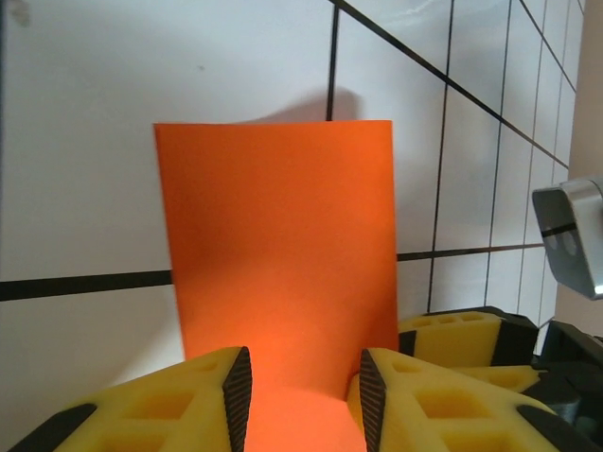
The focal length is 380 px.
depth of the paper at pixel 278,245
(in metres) Its depth is about 0.123 metres.
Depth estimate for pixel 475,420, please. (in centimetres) Close to 6.0 centimetres.
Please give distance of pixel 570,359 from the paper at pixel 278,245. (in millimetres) The distance is about 121 millimetres.
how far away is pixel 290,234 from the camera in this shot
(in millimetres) Maybe 124 millimetres.
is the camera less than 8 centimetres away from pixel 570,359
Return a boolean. False
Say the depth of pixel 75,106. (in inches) Depth: 3.2 inches.
